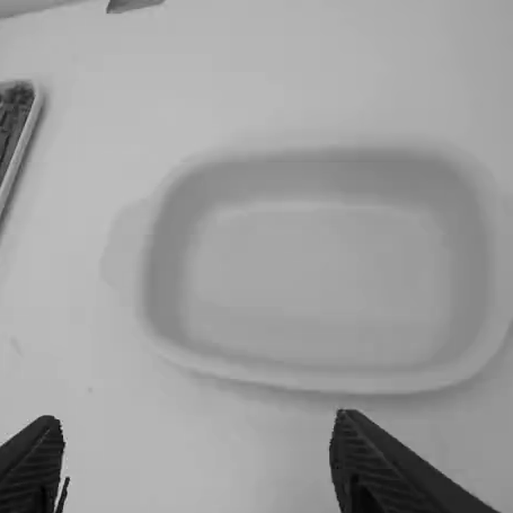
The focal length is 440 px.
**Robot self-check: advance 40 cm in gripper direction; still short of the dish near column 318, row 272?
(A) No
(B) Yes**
(A) No

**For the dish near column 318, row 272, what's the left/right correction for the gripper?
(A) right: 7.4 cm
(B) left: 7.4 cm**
(A) right: 7.4 cm

